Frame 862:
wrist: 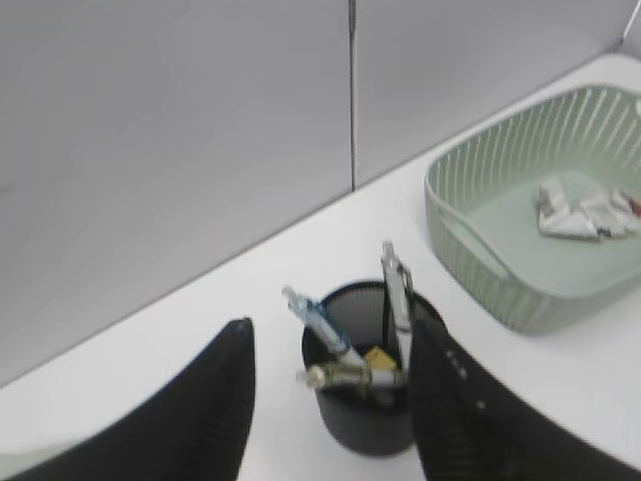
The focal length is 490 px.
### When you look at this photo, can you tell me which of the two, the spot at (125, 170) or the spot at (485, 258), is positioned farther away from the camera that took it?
spot at (485, 258)

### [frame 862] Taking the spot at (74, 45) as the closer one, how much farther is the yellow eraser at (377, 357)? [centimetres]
8.5

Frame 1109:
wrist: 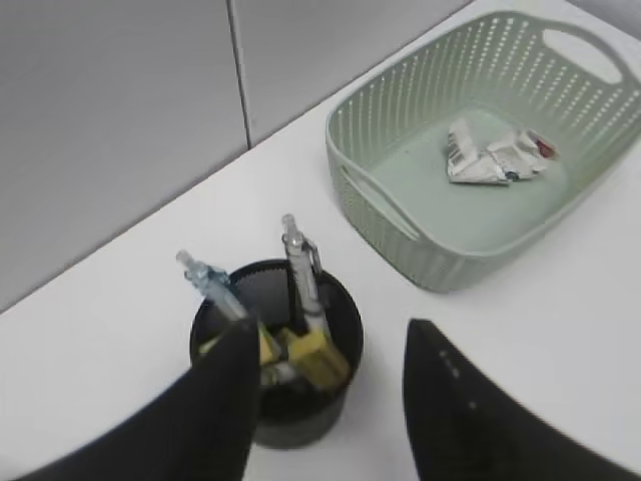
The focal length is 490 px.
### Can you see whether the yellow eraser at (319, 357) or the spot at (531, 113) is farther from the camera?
spot at (531, 113)

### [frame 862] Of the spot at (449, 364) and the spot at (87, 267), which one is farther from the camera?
spot at (87, 267)

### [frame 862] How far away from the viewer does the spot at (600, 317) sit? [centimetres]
37.9

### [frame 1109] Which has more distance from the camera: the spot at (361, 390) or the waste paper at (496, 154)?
waste paper at (496, 154)

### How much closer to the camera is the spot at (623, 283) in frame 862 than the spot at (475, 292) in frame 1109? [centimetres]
4.9

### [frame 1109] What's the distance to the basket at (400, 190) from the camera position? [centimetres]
40.2

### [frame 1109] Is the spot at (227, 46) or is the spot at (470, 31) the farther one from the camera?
spot at (470, 31)

